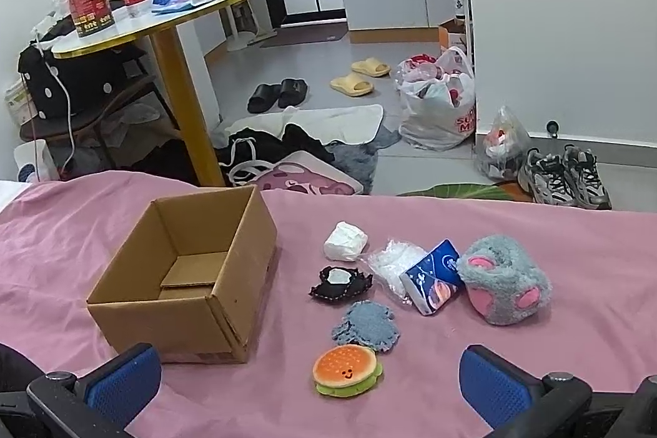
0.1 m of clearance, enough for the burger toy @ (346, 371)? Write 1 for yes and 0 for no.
1
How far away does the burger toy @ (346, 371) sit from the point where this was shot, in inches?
Looks like 15.8 in.
